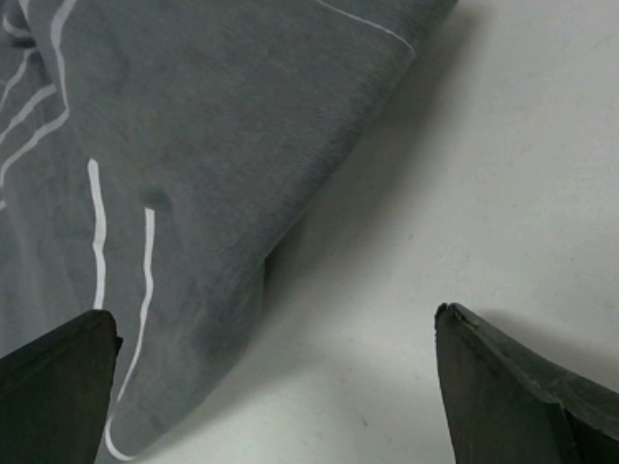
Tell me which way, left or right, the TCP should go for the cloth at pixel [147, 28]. left
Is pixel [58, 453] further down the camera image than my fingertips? yes
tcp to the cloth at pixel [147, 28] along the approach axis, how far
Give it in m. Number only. 0.127
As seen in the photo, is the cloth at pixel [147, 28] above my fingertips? yes
